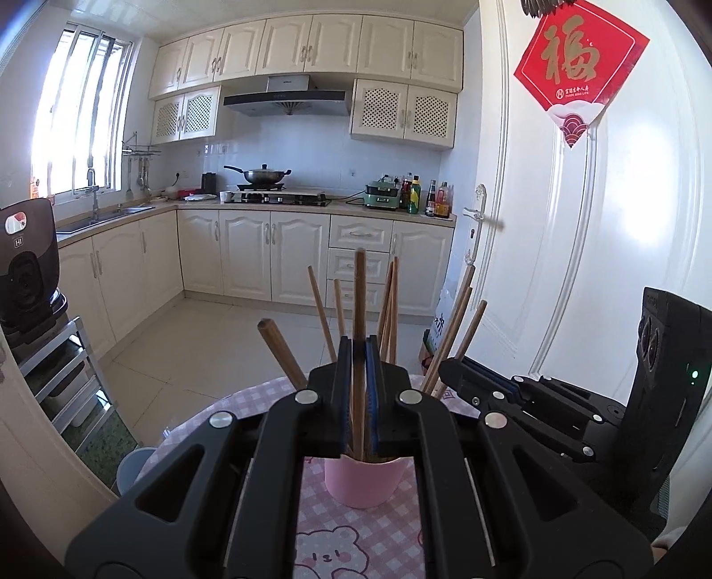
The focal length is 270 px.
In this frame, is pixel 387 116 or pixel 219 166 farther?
pixel 219 166

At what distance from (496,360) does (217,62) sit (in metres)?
2.487

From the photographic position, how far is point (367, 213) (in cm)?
170.4

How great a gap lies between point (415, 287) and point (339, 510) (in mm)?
1713

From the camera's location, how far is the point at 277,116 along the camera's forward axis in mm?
1952

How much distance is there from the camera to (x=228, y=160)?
2.072 meters

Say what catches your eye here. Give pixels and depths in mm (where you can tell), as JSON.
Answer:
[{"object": "checked table", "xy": [312, 526]}, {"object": "pink cup", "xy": [365, 483], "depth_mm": 184}]

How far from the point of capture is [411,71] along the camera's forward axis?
1.492m

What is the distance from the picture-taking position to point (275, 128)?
78.29 inches

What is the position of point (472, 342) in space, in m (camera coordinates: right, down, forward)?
(0.342, 0.202, 0.763)

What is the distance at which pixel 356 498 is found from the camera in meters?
0.199

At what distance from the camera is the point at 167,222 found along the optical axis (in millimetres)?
1604

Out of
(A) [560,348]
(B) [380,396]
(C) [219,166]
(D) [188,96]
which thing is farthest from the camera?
(C) [219,166]

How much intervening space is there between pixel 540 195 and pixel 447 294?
2.817ft

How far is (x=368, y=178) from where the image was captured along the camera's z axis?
2125 millimetres

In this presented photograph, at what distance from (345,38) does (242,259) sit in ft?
5.786

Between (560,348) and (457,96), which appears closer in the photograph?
(560,348)

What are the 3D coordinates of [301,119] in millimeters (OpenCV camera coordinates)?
(-465, -1265, 1961)
